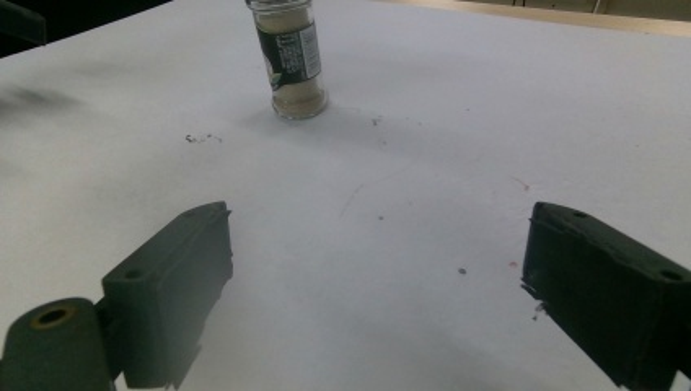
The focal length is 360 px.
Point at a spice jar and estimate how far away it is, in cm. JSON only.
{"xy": [284, 18], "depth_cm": 20.5}
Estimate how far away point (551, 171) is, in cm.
18.8
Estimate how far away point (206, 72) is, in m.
0.329
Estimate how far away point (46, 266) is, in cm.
17.6
